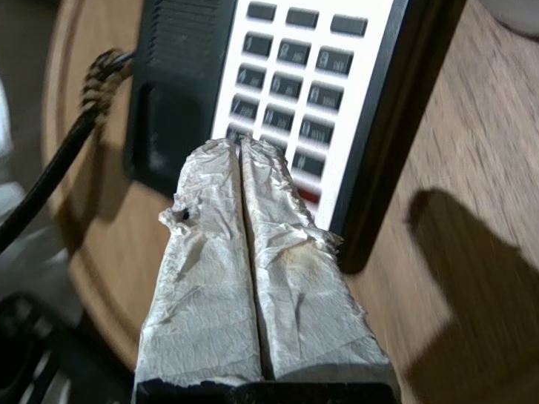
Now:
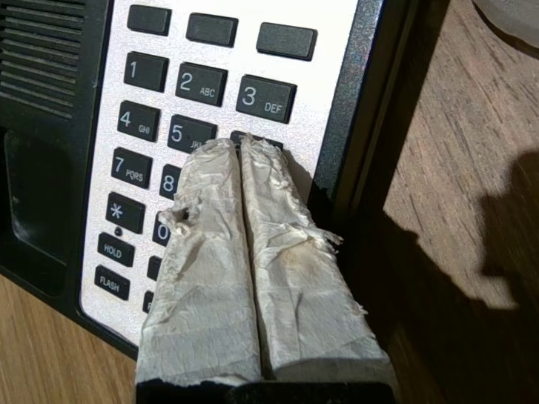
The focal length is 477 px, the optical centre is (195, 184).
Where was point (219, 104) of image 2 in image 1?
[304, 65]
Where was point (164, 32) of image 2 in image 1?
[271, 19]
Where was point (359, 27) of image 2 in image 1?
[392, 21]
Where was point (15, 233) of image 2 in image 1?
[153, 160]
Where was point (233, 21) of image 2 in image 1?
[316, 12]
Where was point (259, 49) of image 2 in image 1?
[331, 29]
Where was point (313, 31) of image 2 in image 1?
[365, 19]
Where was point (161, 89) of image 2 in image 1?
[267, 56]
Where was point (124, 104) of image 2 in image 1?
[241, 66]
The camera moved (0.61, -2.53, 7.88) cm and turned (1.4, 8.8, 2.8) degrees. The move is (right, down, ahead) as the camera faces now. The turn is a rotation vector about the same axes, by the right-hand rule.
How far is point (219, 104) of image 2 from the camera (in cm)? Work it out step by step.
Same point in image 1: (304, 65)
Lens distortion: small
With the camera's turn undone = (304, 65) rotated by (-1.4, -8.8, -2.8) degrees = (223, 76)
Disparity in y = 76 − 104 = -28 px
Pixels from centre = 76 − 184 = -108 px
Depth = (focal length × move down − pixels from centre × move ahead) / disparity = (477 × (-2.53) − (-108) × 7.88) / (-28) = (-1206.81 − (-851.04)) / (-28) = -355.77 / (-28) = 12.7 cm
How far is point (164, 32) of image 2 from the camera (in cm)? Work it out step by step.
Same point in image 1: (271, 19)
Lens distortion: small
With the camera's turn undone = (271, 19) rotated by (-1.4, -8.8, -2.8) degrees = (189, 32)
Disparity in x = 189 − 164 = 25 px
Pixels from centre = 189 − 195 = -6 px
Depth = (focal length × move right − pixels from centre × move ahead) / disparity = (477 × 0.61 − (-6) × 7.88) / 25 = (290.97 − (-47.28)) / 25 = 338.25 / 25 = 13.5 cm
